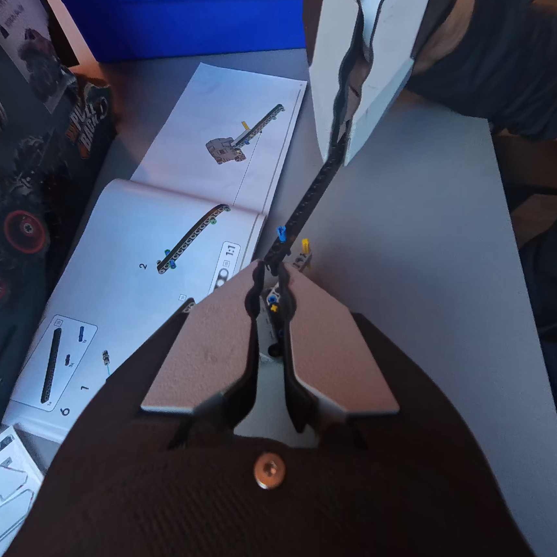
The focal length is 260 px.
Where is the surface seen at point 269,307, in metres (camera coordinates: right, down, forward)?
(-0.006, 0.018, 0.162)

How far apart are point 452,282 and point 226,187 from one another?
0.687ft

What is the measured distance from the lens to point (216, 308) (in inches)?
3.80

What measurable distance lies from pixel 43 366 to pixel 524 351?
0.341 metres

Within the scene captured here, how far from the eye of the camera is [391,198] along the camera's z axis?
25.1cm

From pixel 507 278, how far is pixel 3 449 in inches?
14.81

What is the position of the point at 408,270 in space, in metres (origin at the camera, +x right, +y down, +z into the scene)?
(0.108, -0.006, 0.220)

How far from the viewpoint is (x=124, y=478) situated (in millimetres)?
47

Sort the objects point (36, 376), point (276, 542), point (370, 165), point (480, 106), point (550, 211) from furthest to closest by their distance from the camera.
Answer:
point (550, 211), point (480, 106), point (370, 165), point (36, 376), point (276, 542)

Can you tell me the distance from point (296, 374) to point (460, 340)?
0.184 metres

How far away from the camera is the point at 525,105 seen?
1.000 ft

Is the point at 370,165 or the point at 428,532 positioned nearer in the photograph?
the point at 428,532

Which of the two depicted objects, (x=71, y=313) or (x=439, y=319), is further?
(x=439, y=319)

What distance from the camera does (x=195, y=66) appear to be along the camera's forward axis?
0.311 meters

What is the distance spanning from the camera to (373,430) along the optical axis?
60 millimetres

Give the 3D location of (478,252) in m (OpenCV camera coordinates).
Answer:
(0.174, -0.022, 0.233)

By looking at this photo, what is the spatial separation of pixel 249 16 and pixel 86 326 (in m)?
0.355

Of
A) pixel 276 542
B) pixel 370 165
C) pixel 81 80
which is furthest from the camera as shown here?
pixel 370 165

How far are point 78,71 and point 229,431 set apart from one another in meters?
0.399

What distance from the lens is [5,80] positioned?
5.85 inches

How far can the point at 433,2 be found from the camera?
152 mm

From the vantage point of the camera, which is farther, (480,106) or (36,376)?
(480,106)

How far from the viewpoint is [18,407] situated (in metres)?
0.156
